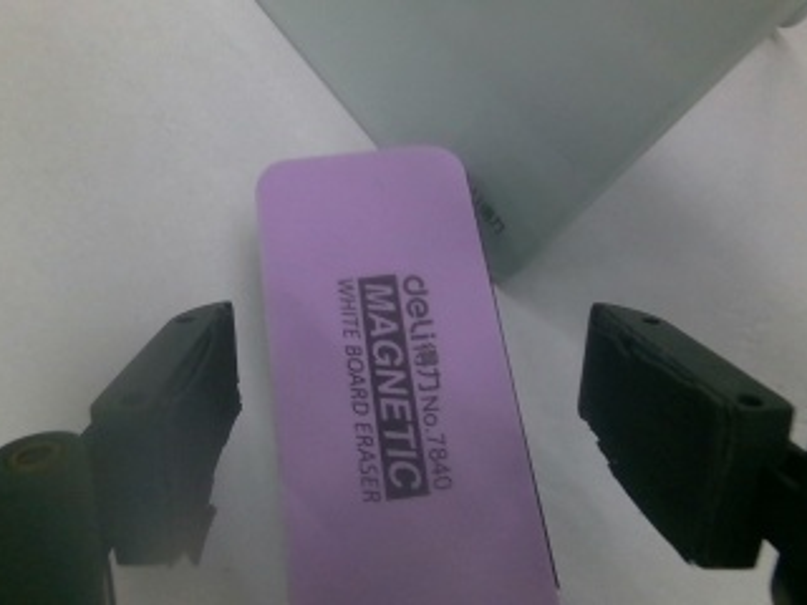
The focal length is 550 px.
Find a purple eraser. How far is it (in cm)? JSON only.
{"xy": [409, 502], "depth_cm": 10.5}
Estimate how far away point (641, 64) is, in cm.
10.1
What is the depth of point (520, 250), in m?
0.139
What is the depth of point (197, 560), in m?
0.126
